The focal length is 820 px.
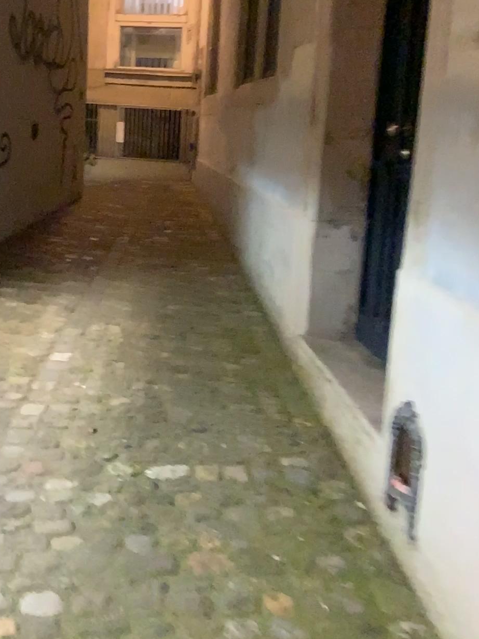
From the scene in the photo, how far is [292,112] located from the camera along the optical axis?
4.02 m

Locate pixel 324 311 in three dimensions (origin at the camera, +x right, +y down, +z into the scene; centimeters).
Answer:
(34, -3, 334)

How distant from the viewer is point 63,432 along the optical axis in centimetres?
279

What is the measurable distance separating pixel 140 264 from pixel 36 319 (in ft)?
3.95

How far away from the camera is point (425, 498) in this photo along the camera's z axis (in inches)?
84.2

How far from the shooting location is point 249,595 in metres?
2.04

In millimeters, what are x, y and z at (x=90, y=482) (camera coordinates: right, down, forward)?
(-443, 483, 2483)

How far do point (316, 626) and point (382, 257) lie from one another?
162 cm

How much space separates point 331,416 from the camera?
9.64 feet

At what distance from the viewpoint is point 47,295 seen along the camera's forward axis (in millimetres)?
4222

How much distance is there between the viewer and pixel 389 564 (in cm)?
221

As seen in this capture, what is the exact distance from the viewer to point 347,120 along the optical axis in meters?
3.14

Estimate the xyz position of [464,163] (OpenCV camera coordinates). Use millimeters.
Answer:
(522, -363, 1926)

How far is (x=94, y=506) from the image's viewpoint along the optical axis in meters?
2.37

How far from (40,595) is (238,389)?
55.7 inches

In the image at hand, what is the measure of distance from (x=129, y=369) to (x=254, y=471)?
93cm
